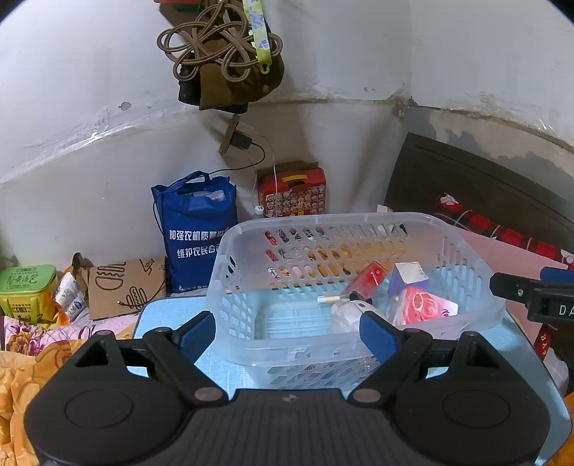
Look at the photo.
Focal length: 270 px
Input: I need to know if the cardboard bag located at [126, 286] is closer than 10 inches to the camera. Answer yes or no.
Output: No.
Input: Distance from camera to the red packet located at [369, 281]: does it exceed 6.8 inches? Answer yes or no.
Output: Yes.
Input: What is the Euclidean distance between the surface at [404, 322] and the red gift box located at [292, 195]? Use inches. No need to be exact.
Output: 30 inches.
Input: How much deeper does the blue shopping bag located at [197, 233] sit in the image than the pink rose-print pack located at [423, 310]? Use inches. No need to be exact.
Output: 20 inches.
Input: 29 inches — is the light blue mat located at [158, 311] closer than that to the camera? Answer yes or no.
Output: Yes.
